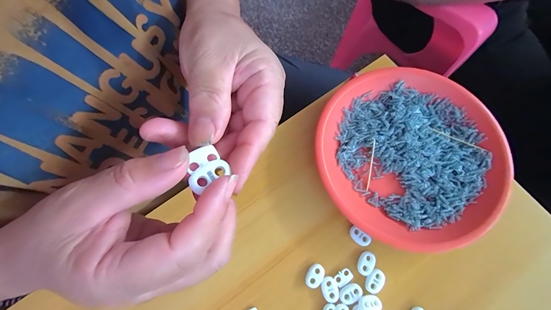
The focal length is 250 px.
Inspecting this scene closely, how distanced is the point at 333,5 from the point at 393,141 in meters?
1.001

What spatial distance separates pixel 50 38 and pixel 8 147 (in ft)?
0.236

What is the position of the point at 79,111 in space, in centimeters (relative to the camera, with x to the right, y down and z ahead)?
(-14.0, -3.1, 18.0)

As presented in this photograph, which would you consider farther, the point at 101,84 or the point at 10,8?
the point at 101,84

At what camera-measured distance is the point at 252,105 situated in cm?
14.4

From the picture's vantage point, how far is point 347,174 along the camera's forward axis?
276 mm

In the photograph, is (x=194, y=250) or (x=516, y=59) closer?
(x=194, y=250)

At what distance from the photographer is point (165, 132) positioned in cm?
14.0

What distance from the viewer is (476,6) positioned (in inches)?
15.04

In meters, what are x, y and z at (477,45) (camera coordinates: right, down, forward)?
(0.329, -0.178, 0.411)

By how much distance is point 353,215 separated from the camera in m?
0.243

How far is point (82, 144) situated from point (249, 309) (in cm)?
20.2

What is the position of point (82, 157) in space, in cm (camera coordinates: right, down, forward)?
(-14.3, 0.2, 18.7)

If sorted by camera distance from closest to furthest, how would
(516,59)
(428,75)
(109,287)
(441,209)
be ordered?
(109,287) → (441,209) → (428,75) → (516,59)

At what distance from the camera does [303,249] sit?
0.256 m

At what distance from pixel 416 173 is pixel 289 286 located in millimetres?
176

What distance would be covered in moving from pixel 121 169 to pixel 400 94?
0.288 metres

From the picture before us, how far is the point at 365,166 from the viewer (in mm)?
278

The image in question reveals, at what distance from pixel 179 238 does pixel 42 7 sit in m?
0.163

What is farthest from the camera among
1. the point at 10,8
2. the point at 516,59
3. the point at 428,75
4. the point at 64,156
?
the point at 516,59

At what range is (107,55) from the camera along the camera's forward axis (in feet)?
0.581

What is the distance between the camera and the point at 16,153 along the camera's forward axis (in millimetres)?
158

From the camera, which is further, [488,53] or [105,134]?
[488,53]
